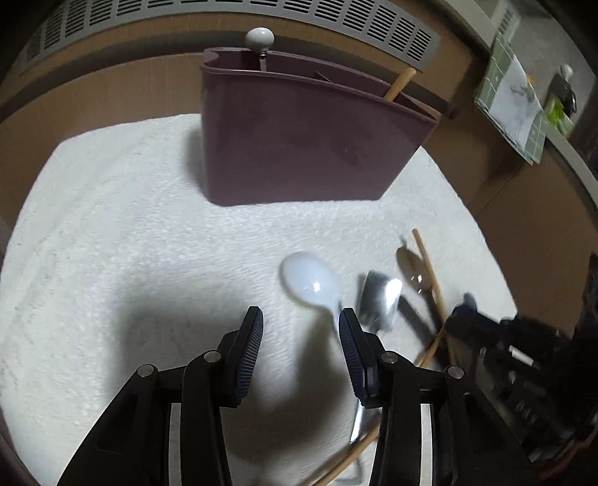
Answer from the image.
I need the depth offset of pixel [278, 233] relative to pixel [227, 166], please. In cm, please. 3.2
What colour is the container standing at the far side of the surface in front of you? The container is a dark, dull purple.
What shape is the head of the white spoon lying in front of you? Rounded oval
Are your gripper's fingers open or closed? Open
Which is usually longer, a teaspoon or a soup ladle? A soup ladle is usually longer than a teaspoon.
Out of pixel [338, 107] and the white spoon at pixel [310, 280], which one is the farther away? white spoon at pixel [310, 280]
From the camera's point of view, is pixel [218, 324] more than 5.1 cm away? yep
